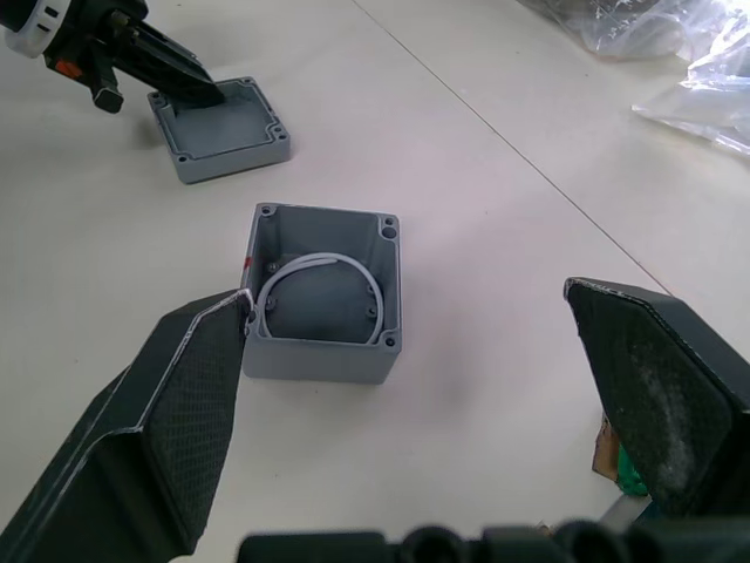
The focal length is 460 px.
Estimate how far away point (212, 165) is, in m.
0.273
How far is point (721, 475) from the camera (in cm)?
6.1
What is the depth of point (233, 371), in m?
0.091
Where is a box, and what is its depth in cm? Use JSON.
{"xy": [322, 292], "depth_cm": 20.6}
